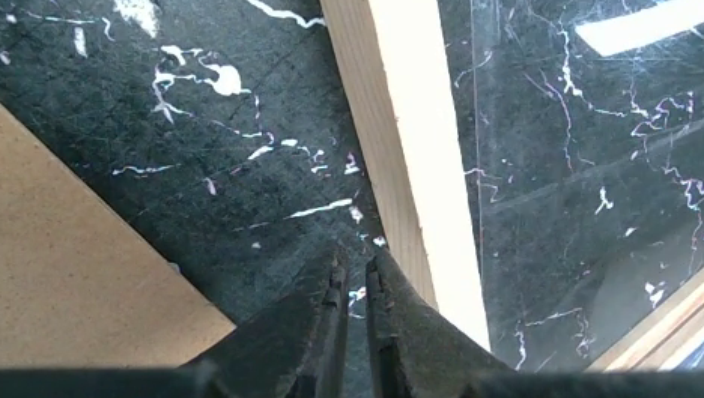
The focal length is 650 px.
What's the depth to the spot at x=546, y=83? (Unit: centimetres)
I'd say 18.4cm.
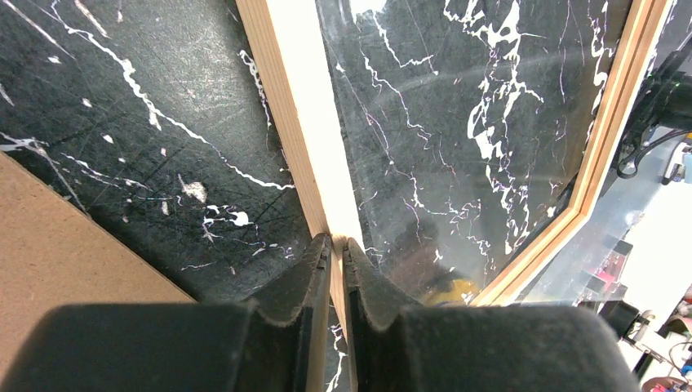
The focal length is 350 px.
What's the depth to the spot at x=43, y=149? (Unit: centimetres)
I'd say 8.9cm.
